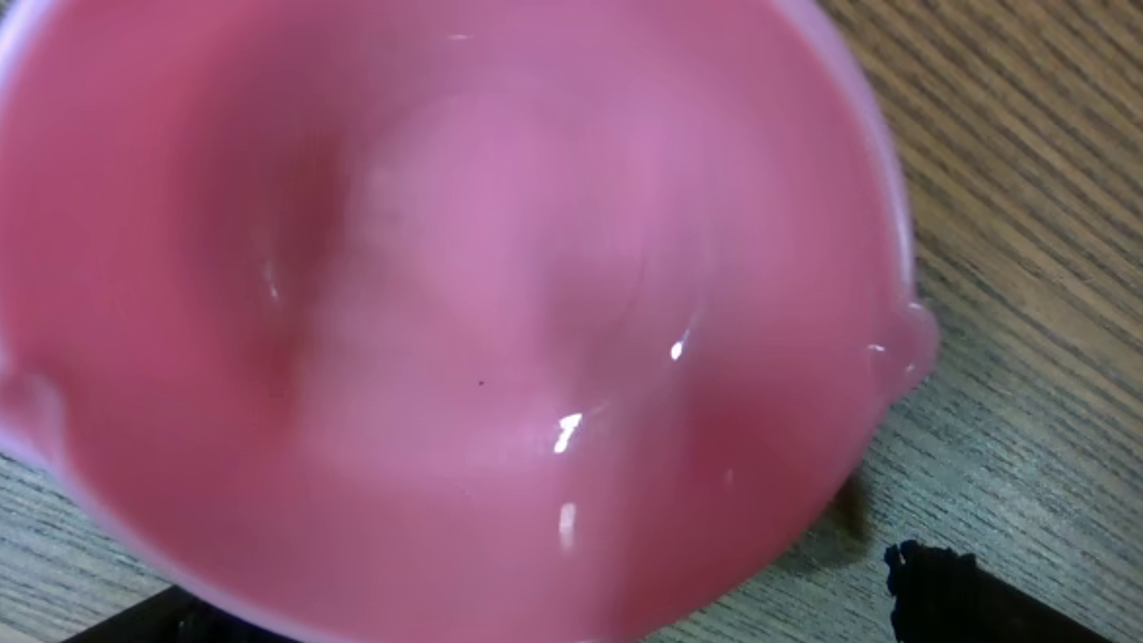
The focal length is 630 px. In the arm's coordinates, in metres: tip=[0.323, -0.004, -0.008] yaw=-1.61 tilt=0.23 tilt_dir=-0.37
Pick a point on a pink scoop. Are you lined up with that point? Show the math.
Pink scoop: pixel (464, 334)
Going straight down, the gripper lands at: (605, 554)
Error right in the image ~ -0.019 m
Error up in the image ~ 0.037 m
Image right, in the arm's axes = (cos(yaw), sin(yaw)) = (cos(-1.61), sin(-1.61)) = (-0.039, -0.999)
Image up, in the arm's axes = (-sin(yaw), cos(yaw)) = (0.999, -0.039)
Move = error right * image right + error up * image up = -0.019 * (-0.039, -0.999) + 0.037 * (0.999, -0.039) = (0.038, 0.018) m
Target = tip + move = (0.323, -0.004) + (0.038, 0.018) = (0.361, 0.014) m
Distance to move = sqrt(0.038**2 + 0.018**2) = 0.042 m
Lined up (within 0.02 m)? 0.042 >= 0.02, so no
